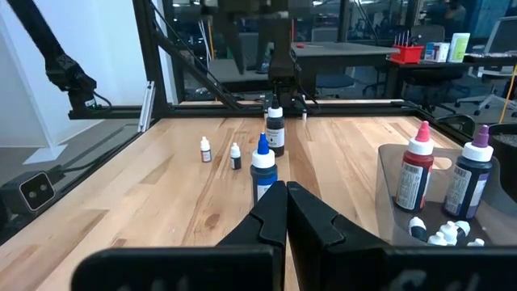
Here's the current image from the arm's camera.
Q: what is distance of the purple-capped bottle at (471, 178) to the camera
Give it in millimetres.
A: 309 mm
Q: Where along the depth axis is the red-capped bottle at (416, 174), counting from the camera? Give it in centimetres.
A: 33 cm
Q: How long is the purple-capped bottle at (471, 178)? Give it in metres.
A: 0.12 m
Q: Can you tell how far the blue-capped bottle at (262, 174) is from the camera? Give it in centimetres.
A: 32 cm
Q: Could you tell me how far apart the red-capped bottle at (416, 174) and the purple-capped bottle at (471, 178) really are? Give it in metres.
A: 0.06 m
